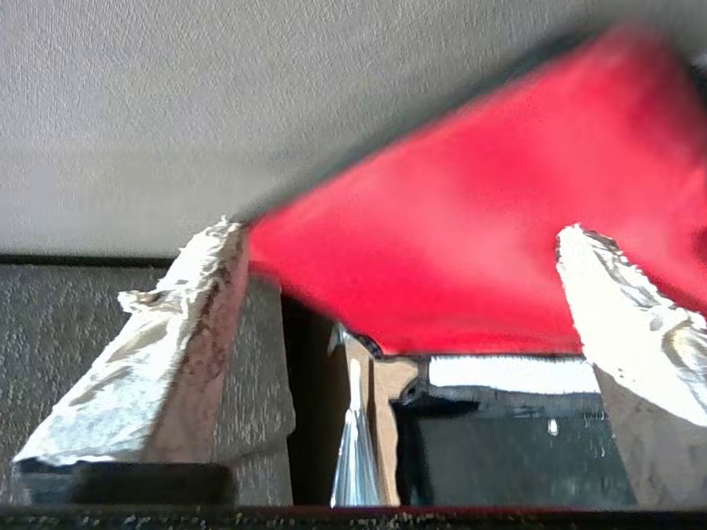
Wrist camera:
From the camera, how far is point x=459, y=376? Roughly is fine. Don't use digits.
Thirteen inches.
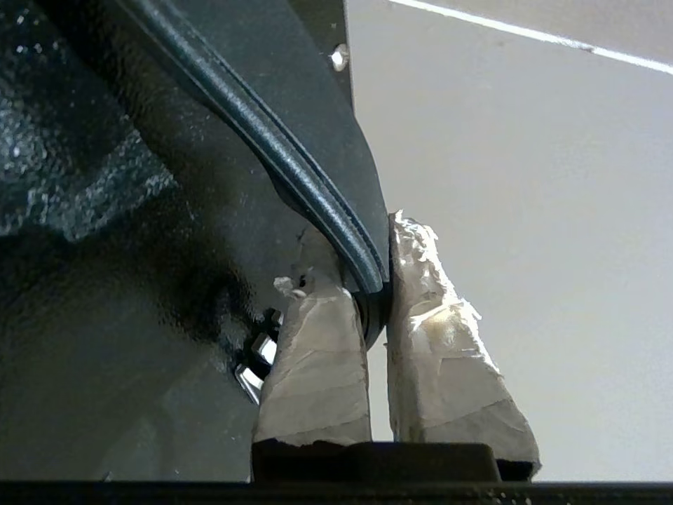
From the camera, how far is point x=620, y=111? Roughly is fine. Don't use digits.
Fifteen inches.
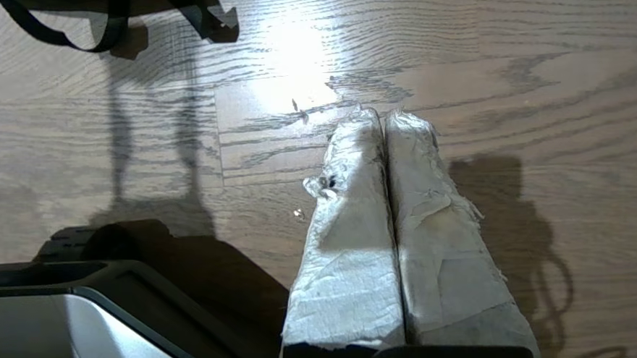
From the camera, how far is point x=225, y=147? Roughly is fine. Don't use digits.
Twenty-three inches.
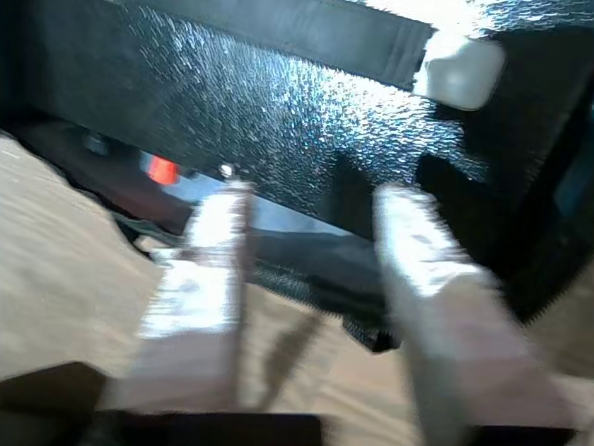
From the camera, how far is point x=278, y=334? Roughly is fine. Don't use digits.
Seventeen inches.
